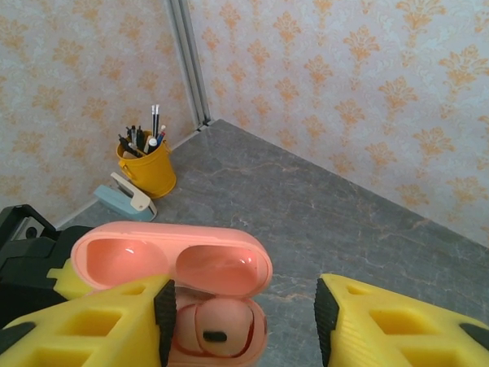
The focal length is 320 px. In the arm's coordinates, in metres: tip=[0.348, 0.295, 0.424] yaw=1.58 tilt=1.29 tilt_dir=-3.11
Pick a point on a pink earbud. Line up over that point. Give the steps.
Pink earbud: at (212, 328)
Going straight down, the gripper lands at: (247, 299)
Gap right in the image ≈ -0.010 m
Gap up in the image ≈ -0.008 m
Image right, in the arm's axes = (cos(yaw), sin(yaw)) = (cos(1.58), sin(1.58)) = (-0.009, 1.000)
Image up, in the arm's axes = (-sin(yaw), cos(yaw)) = (-1.000, -0.009)
Move = gap right × image right + gap up × image up = -0.010 × (-0.009, 1.000) + (-0.008) × (-1.000, -0.009) = (0.008, -0.010) m
Goal = tip + move = (0.348, 0.295) + (0.008, -0.010) = (0.356, 0.285) m
Length of the move = √(0.008² + (-0.010)²) = 0.013 m
Lined up already (within 0.02 m)? 0.013 < 0.02, so yes
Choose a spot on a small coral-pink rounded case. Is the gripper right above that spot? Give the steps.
Small coral-pink rounded case: at (220, 261)
Going straight down, the gripper lands at: (247, 299)
Gap right in the image ≈ -0.008 m
Gap up in the image ≈ 0.010 m
Image right, in the arm's axes = (cos(yaw), sin(yaw)) = (cos(1.58), sin(1.58)) = (-0.009, 1.000)
Image up, in the arm's axes = (-sin(yaw), cos(yaw)) = (-1.000, -0.009)
Move = gap right × image right + gap up × image up = -0.008 × (-0.009, 1.000) + 0.010 × (-1.000, -0.009) = (-0.010, -0.008) m
Goal = tip + move = (0.348, 0.295) + (-0.010, -0.008) = (0.338, 0.287) m
Length of the move = √((-0.010)² + (-0.008)²) = 0.013 m
Lined up (within 0.02 m)? 0.013 < 0.02, so yes
